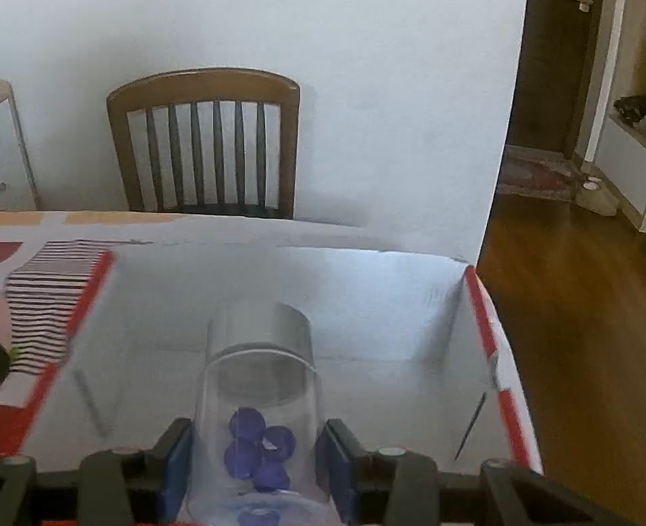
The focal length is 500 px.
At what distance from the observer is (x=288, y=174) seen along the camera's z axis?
1245mm

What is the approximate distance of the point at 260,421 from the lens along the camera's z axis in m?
0.120

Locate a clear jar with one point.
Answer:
(261, 385)

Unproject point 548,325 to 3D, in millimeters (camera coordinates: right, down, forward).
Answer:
(818, 206, 1674)

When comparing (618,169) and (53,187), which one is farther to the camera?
(618,169)

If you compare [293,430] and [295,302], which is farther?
[295,302]

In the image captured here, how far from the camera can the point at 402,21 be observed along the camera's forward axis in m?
1.067

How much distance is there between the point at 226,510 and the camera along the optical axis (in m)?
0.108

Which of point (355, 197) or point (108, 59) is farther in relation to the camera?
point (355, 197)

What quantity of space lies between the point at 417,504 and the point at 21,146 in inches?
57.83

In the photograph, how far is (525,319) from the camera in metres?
1.690

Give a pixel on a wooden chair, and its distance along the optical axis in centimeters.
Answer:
[204, 142], 122.9 centimeters

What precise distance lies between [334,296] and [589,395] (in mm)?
1388

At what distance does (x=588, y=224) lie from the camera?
90.81 inches

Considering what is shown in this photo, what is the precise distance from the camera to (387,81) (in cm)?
115.6

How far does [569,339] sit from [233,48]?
1.419 m

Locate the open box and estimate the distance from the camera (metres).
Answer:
(468,358), 0.347 metres

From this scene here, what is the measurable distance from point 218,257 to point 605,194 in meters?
2.589

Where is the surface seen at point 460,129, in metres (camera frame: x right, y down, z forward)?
(0.354, -0.343, 1.224)

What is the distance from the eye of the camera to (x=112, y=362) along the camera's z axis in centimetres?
36.7
